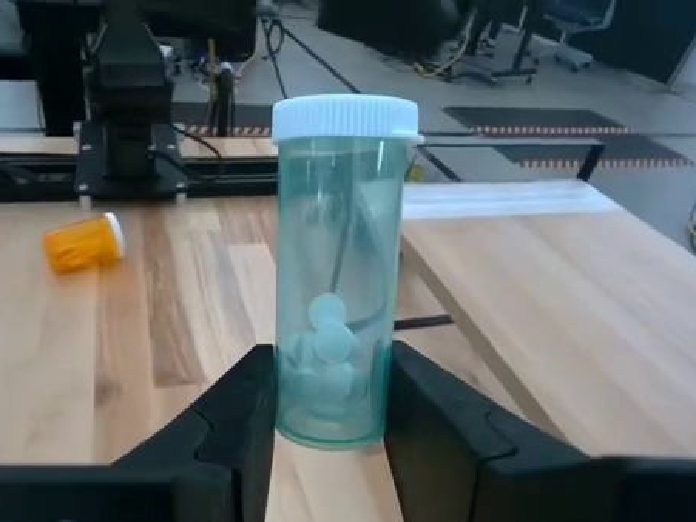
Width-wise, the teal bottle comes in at 2.4 cm.
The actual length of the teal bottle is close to 6.5 cm.
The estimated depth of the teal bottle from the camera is 9.3 cm.
